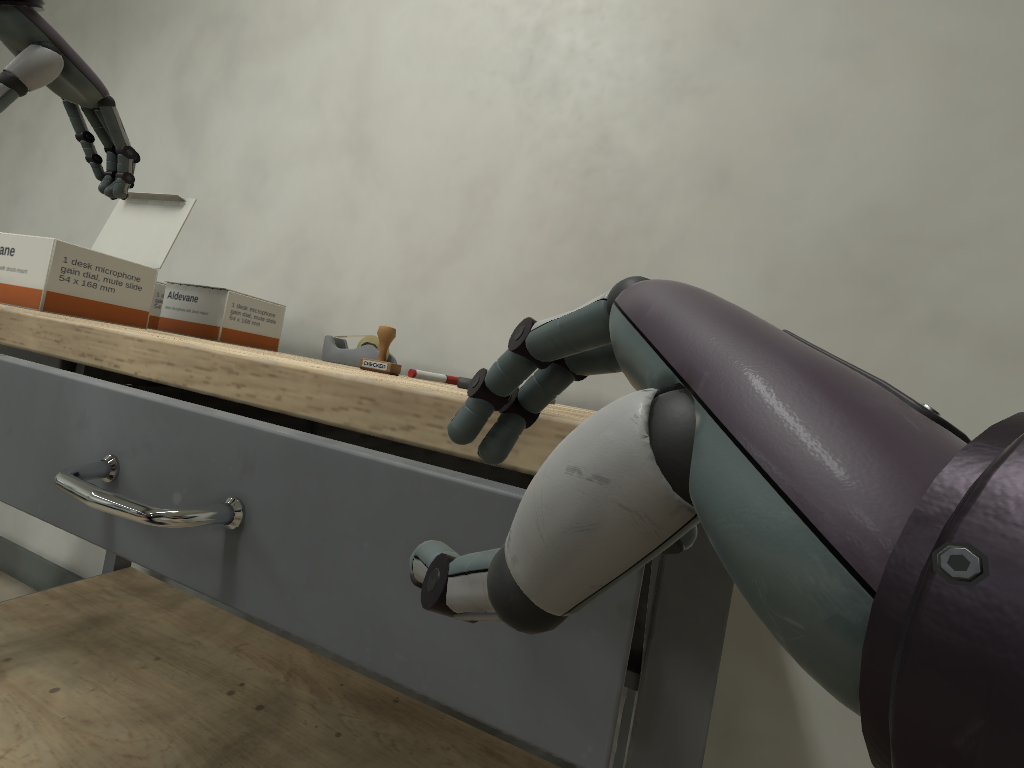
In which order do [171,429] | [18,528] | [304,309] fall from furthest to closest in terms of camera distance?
[18,528]
[304,309]
[171,429]

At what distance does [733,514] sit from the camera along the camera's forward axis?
0.065 meters

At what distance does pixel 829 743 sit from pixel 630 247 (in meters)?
0.941

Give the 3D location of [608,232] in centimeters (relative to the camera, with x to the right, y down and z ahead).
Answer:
(20.1, -31.6, 93.3)

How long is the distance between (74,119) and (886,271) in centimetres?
121.9

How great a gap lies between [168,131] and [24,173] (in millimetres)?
771

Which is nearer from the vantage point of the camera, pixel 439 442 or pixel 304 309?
pixel 439 442

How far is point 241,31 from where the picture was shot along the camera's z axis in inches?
52.82

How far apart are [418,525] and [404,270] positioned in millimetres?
938

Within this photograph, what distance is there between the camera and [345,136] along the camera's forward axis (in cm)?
118.2

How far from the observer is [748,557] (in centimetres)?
6.3

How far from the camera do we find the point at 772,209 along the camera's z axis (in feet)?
2.742

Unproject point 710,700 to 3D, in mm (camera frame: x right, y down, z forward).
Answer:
(123, 196, 276)

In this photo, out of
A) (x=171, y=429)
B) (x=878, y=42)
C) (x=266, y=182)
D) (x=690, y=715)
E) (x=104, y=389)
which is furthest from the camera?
(x=266, y=182)

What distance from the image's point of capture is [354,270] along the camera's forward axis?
1139 millimetres

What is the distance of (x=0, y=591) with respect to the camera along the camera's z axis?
55.43 inches

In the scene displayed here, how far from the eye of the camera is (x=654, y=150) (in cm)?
91.5

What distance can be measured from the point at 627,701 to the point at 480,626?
2.287 feet

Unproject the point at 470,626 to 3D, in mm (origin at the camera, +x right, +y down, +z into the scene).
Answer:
(-22, 127, 234)

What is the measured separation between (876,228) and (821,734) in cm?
86.8

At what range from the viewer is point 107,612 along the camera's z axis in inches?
40.23

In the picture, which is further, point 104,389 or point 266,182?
point 266,182

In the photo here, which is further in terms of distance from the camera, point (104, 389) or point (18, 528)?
point (18, 528)
